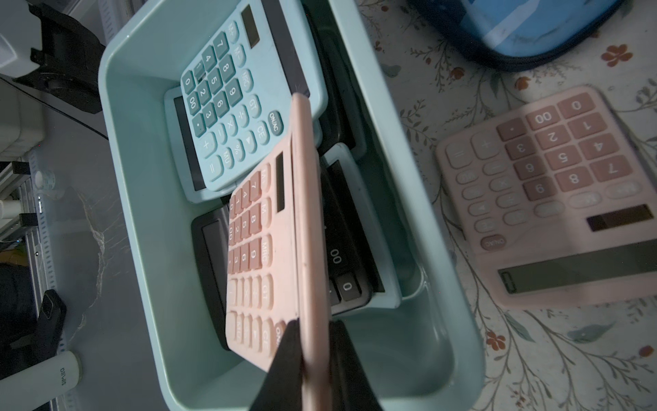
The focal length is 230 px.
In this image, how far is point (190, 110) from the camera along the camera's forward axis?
0.712 ft

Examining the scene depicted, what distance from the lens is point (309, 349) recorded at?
0.076m

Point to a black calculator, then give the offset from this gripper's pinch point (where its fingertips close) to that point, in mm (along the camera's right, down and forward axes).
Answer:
(341,256), offset (15, -16, 59)

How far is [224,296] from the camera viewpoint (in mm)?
213

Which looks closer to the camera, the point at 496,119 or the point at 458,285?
the point at 458,285

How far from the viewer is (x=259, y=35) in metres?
0.172

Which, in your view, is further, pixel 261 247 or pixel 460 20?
pixel 460 20

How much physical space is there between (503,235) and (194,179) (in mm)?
281

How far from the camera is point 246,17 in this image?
0.586 feet

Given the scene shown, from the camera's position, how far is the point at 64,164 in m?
0.504

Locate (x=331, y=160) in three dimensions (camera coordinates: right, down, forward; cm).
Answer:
(0.9, -2.7, 16.3)

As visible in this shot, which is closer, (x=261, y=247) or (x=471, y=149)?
(x=261, y=247)

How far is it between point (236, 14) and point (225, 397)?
0.901 feet

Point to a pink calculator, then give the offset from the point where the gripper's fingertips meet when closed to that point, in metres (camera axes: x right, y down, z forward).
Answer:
[262,249], offset (-0.033, -0.024, 0.042)

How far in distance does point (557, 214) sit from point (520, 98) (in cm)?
9.9

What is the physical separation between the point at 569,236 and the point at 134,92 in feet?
1.271

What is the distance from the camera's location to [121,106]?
20.4cm

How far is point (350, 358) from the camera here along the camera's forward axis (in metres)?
0.070

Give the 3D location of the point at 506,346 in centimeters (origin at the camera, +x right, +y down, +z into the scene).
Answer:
(17.8, 12.7, 21.6)
